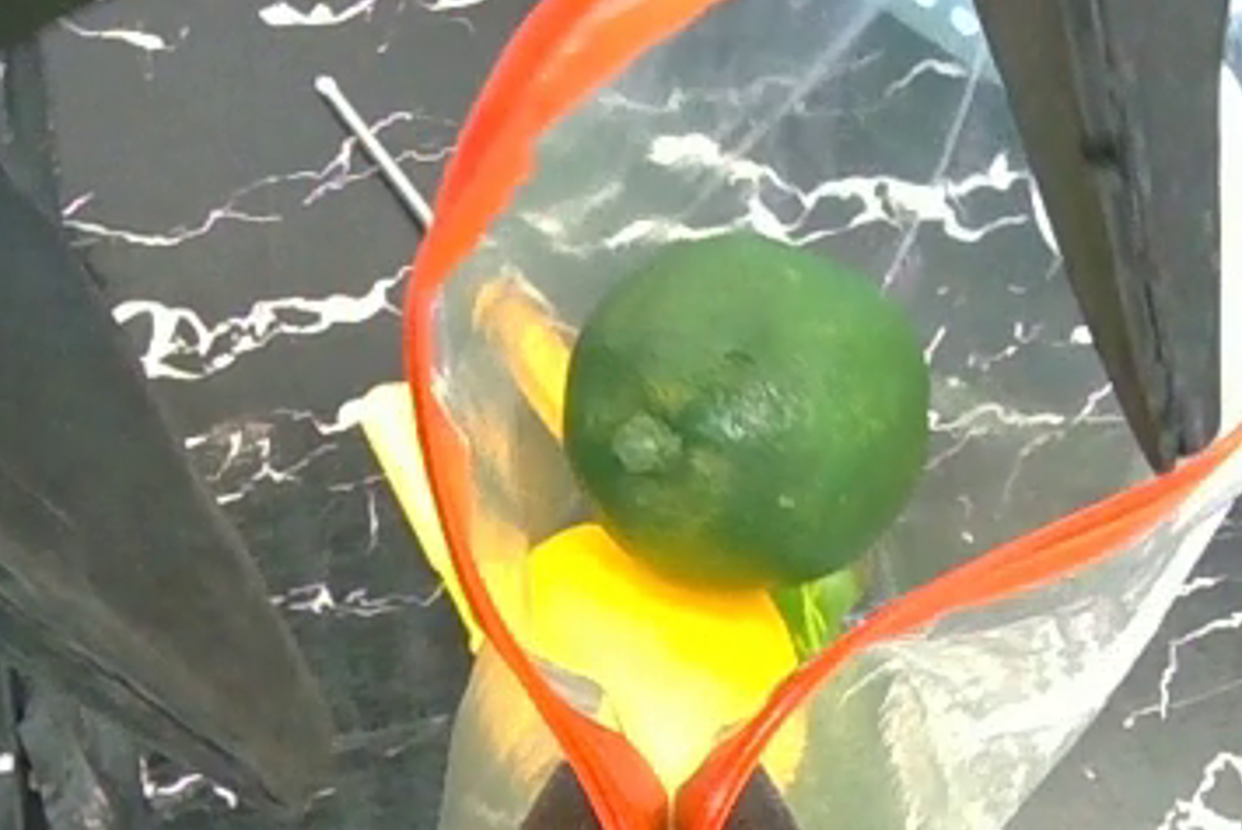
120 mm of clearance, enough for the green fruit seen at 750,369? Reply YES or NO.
YES
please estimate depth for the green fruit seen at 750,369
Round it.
about 25 cm
